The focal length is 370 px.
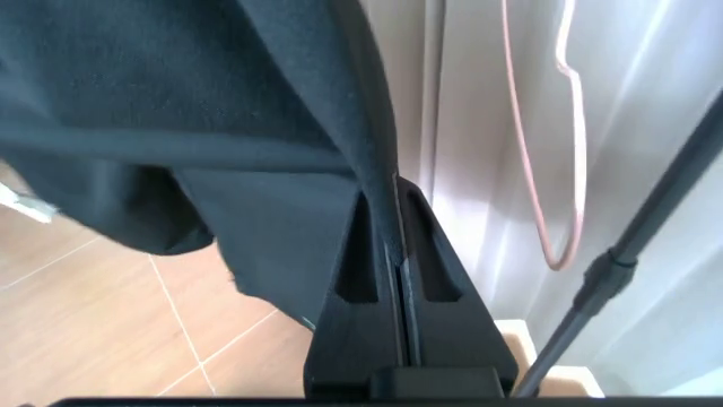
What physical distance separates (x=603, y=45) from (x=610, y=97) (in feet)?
0.293

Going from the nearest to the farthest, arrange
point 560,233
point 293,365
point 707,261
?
point 707,261, point 560,233, point 293,365

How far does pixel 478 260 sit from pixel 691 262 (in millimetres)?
502

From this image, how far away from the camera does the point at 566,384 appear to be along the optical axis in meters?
1.056

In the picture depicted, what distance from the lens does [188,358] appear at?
3.940ft

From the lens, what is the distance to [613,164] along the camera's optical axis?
2.033 feet

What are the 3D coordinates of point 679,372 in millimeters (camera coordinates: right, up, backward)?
(648, -337, -725)

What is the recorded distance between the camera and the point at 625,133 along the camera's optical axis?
0.573 m

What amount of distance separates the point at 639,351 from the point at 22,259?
82.61 inches

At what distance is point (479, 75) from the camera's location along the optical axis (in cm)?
72.5

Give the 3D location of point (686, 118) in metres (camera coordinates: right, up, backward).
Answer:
(0.437, 0.117, -0.478)

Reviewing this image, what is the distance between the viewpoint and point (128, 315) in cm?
127.8

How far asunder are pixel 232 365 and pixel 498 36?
120.7cm

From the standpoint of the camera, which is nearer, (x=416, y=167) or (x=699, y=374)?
(x=699, y=374)

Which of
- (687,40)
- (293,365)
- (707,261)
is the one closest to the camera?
(687,40)

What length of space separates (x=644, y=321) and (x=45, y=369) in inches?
65.56

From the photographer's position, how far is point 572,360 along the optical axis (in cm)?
105.0

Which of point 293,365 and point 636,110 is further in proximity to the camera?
point 293,365

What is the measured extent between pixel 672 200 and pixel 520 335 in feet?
3.211

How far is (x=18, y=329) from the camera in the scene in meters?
1.211

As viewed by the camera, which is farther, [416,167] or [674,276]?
[416,167]

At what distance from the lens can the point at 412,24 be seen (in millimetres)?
781

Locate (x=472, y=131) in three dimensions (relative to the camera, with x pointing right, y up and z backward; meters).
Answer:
(0.258, 0.167, -0.824)
